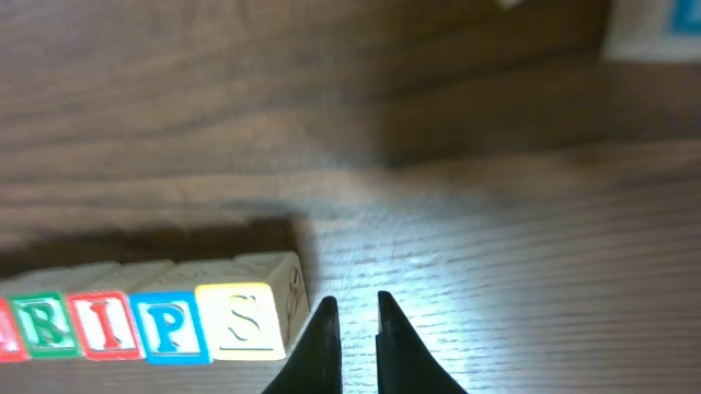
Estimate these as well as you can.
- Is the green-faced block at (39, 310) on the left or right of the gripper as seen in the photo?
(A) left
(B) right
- A
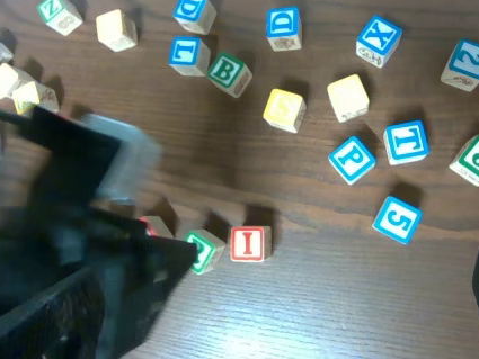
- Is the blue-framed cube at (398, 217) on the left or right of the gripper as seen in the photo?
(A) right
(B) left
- A
